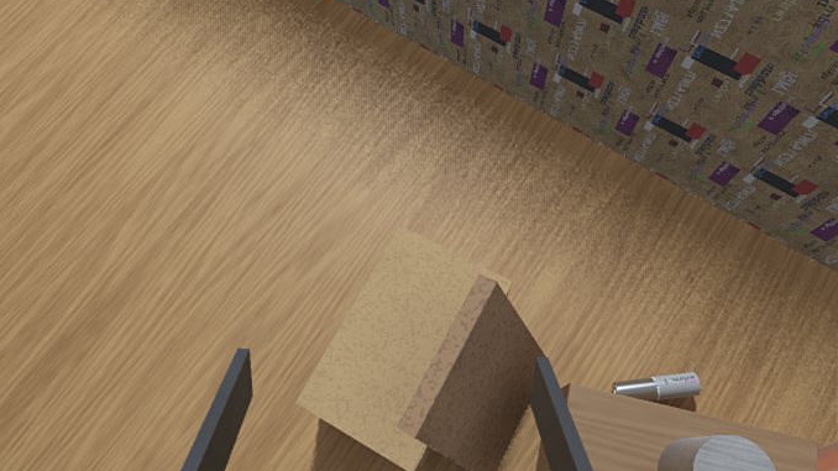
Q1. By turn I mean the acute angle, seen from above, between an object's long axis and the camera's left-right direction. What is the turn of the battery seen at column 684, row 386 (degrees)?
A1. 7

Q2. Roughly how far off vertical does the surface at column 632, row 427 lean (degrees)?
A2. 90

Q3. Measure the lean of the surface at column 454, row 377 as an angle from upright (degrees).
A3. 24

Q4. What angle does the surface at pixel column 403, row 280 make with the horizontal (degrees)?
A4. 0

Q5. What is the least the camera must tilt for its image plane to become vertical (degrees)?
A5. 70

